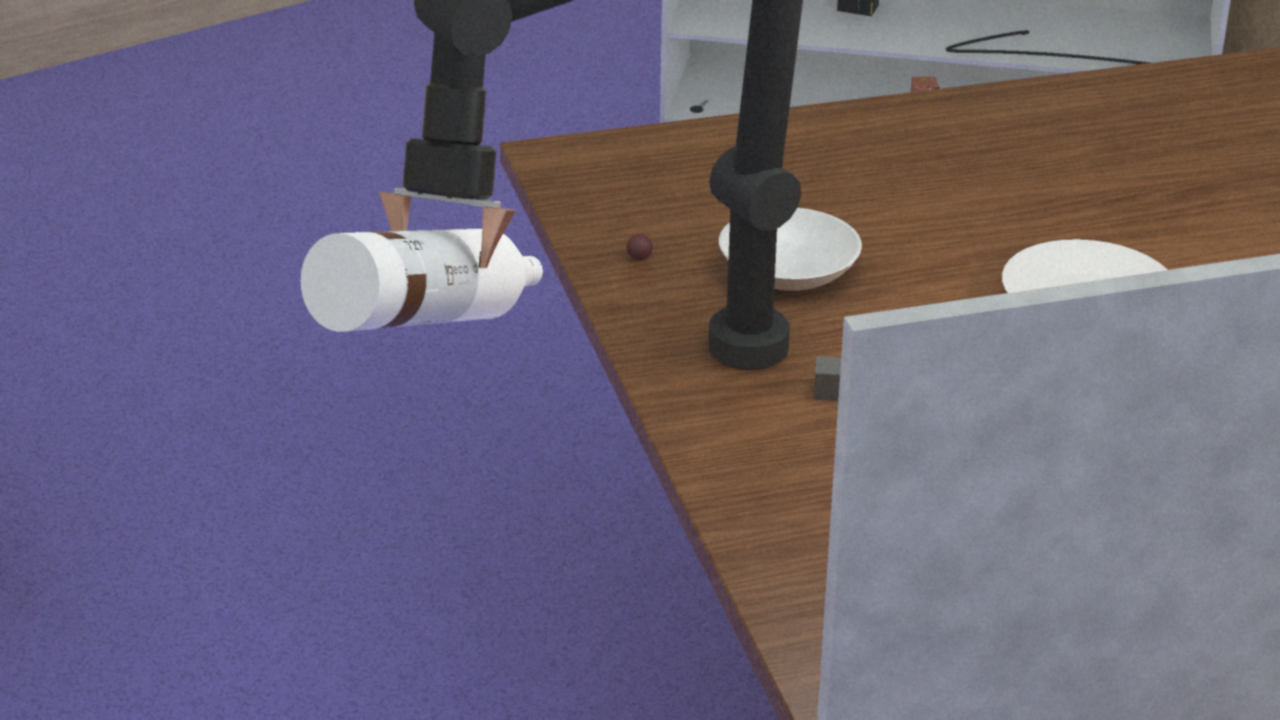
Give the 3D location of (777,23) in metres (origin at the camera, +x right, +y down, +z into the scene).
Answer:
(0.134, -0.328, 2.351)

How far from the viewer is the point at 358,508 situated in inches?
133.39

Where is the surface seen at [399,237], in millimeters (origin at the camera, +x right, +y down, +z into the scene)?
(-219, -111, 2194)

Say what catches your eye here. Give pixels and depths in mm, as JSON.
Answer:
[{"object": "ball", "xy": [639, 246], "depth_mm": 2712}, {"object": "bottle", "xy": [411, 279], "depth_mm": 2172}]

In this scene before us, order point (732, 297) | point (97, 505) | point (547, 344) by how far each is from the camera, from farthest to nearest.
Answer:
point (547, 344), point (97, 505), point (732, 297)

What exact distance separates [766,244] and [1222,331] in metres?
0.716

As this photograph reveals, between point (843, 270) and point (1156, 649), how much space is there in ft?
2.467

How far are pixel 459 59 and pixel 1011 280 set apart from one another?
74.5cm

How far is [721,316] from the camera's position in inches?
100.99

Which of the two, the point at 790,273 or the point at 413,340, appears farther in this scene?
the point at 413,340

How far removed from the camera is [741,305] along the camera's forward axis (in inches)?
99.15

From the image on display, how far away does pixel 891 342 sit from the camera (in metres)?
1.761

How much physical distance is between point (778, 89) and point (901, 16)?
5.523 feet

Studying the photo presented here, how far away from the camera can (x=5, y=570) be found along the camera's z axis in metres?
3.261

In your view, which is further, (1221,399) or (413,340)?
(413,340)

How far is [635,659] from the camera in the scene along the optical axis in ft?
10.233

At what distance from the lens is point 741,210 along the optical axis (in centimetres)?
244.4

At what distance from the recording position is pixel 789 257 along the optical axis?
273.2 centimetres
